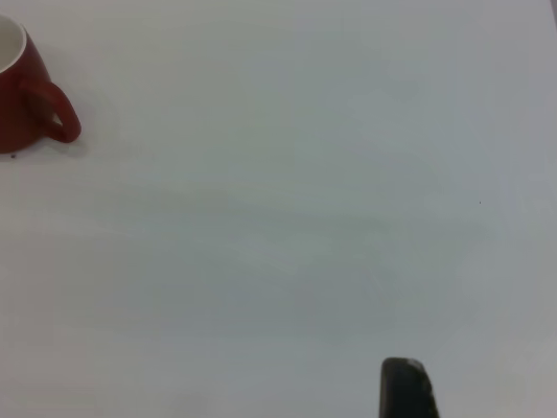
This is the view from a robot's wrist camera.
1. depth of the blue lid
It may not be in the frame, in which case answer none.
none
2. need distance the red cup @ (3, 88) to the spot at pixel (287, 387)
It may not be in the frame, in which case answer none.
roughly 12.2 inches
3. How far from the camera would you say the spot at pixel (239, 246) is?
roughly 20.6 inches
